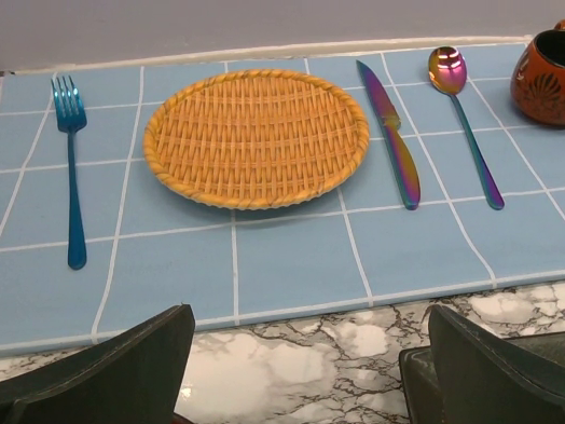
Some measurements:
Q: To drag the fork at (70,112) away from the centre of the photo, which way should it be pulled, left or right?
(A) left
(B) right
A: (A)
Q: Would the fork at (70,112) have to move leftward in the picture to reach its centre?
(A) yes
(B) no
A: (B)
